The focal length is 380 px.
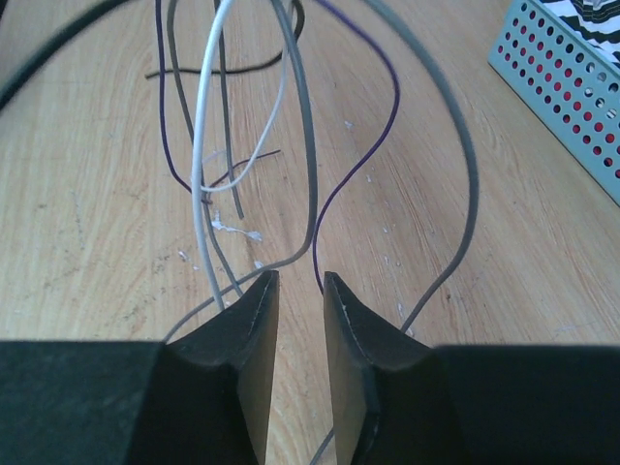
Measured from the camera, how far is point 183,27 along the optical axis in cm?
40.7

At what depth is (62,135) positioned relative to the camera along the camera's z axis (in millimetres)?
299

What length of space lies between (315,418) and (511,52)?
428mm

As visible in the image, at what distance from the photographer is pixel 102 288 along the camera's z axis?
0.773ft

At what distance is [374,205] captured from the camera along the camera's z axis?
30.7 centimetres

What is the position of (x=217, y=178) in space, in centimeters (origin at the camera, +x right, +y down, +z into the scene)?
(-7.4, -4.4, 29.8)

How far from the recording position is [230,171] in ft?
0.99

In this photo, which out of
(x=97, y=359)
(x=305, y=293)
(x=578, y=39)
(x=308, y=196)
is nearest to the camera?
(x=97, y=359)

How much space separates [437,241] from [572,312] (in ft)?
0.36

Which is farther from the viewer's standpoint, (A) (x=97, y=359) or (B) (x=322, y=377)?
(B) (x=322, y=377)

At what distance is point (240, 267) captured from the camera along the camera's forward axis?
0.26 metres

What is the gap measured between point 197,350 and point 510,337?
249mm

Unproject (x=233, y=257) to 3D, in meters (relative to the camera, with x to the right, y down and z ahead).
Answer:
(-0.054, 0.015, 0.262)

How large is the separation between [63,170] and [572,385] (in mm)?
329

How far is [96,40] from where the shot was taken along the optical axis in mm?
372

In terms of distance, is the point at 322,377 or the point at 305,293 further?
the point at 305,293

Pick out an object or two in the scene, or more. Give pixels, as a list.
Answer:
- wires (312, 165)

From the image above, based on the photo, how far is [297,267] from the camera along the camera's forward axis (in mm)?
265
